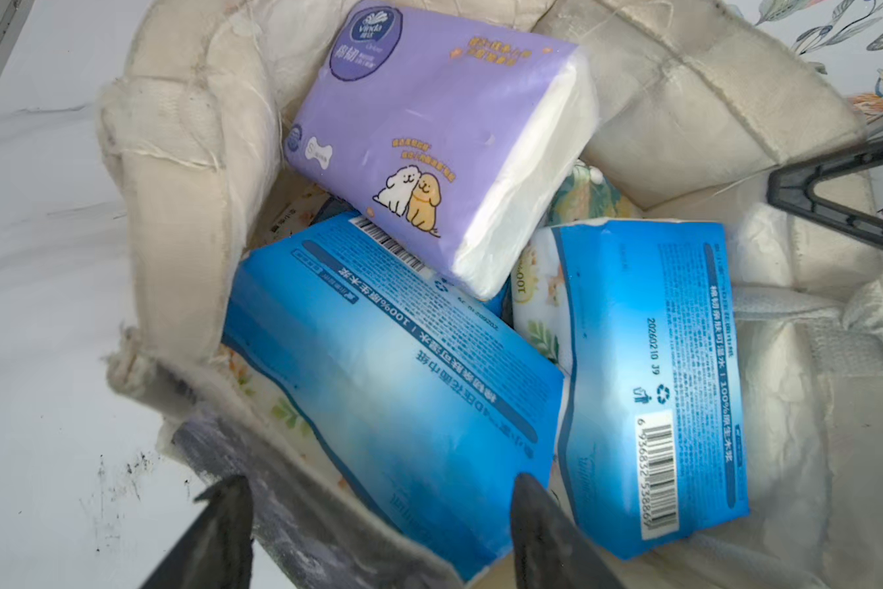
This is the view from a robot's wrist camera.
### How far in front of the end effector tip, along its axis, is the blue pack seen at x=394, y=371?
5.6 cm.

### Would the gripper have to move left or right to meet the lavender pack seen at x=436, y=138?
Right.

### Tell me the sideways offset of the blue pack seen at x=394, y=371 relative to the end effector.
Right: 0.4 cm.

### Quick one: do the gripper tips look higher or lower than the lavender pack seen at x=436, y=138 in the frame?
Lower.

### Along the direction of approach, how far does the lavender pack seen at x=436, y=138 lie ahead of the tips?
11.5 cm.

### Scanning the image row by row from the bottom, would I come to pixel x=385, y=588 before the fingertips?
Yes.

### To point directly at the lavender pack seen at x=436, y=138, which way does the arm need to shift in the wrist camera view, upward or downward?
Up.

